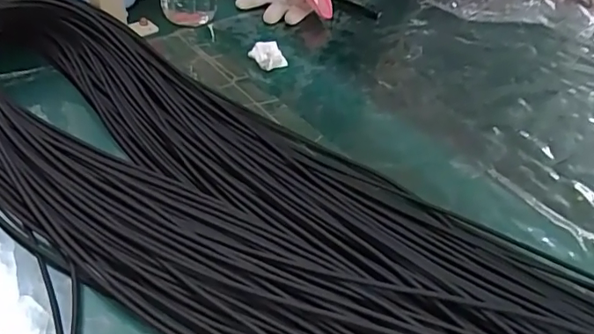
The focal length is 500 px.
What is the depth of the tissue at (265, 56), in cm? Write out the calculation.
Edges: (248, 56), (284, 56)
Real span: about 4.1 cm
Span in pixels = 284 - 248 = 36 px
Distance = focal length * real span / span in pixels = 500 * 4.1 / 36 = 56.9 cm
